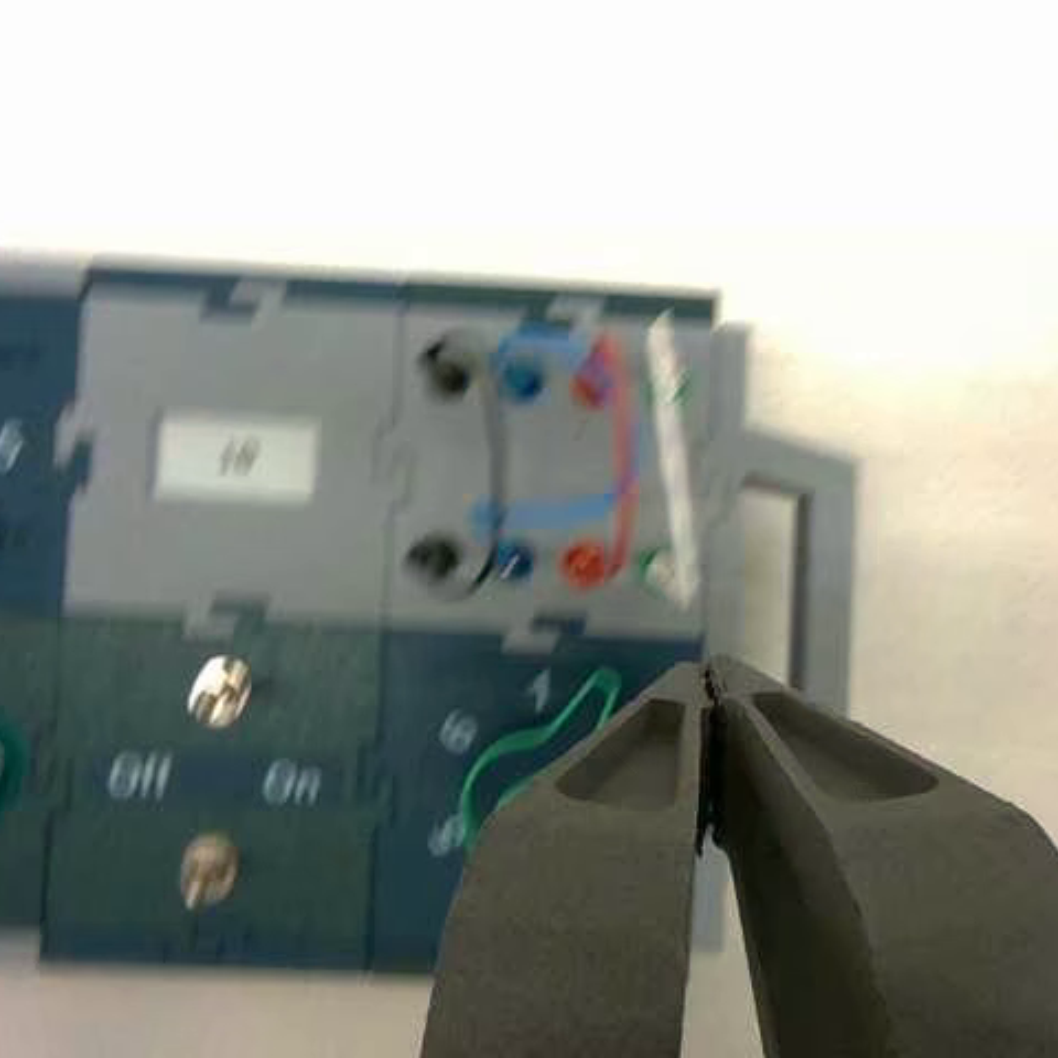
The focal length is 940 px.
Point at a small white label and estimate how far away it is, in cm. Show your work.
Pixel: (232, 457)
Endpoints: (159, 454), (315, 462)
Size in pixels = sqrt((315 - 159)**2 + (462 - 454)**2) = 156 px
True size ~ 4.9 cm
Depth = focal length * true size / size in pixels = 940 * 4.9 / 156 = 29.5 cm
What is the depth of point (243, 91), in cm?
38.1
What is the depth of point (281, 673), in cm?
29.3
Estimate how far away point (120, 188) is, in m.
0.38
